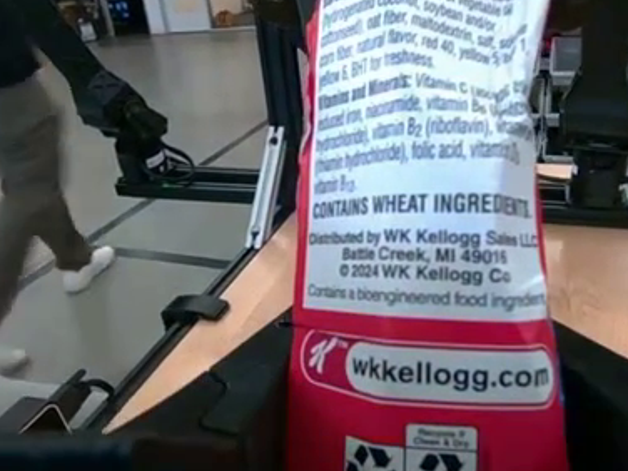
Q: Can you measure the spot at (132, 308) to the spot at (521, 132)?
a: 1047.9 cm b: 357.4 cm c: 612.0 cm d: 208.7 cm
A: d
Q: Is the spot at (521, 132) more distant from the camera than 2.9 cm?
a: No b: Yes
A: b
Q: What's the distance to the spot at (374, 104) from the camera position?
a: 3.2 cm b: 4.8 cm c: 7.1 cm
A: c
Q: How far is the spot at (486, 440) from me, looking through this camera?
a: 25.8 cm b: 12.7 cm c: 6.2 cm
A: c
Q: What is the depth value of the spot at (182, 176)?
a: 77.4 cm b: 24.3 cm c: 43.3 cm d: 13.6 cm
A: a
